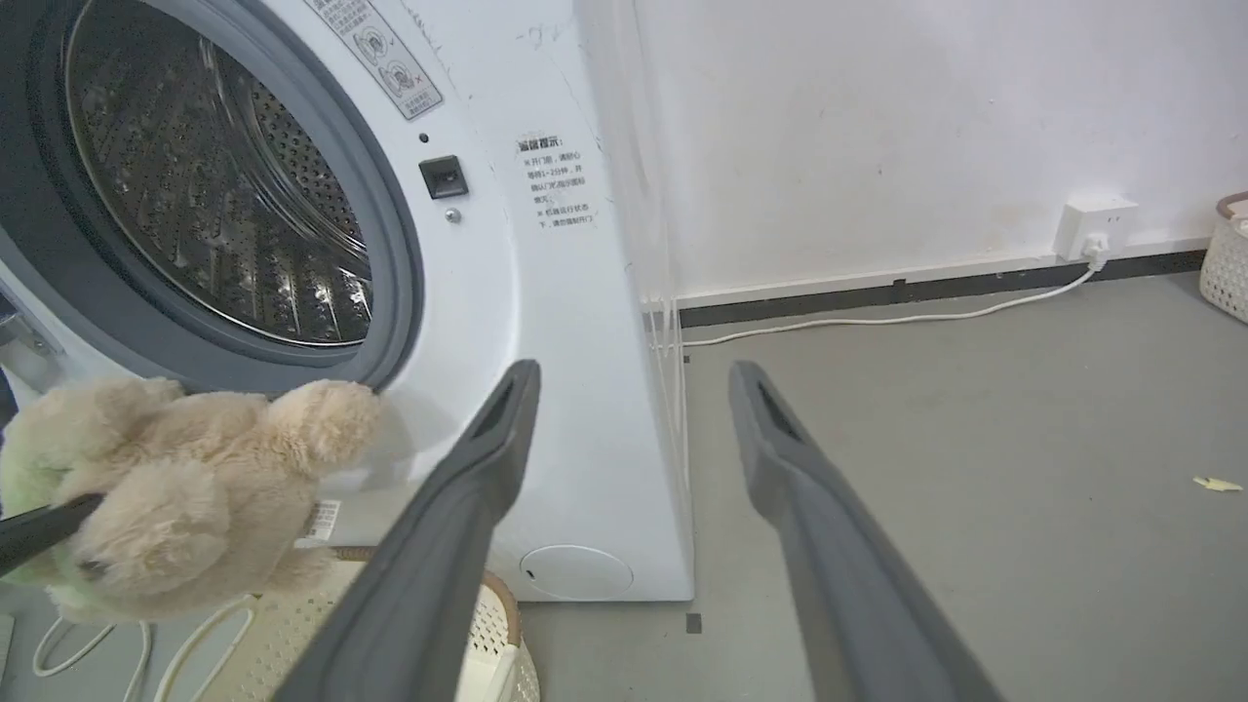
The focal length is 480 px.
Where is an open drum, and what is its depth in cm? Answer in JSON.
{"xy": [215, 184], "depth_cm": 47.2}
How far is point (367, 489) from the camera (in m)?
0.423
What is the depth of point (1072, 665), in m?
0.404
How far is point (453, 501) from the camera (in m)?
0.073
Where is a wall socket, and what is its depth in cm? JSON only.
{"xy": [1096, 220], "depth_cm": 71.8}
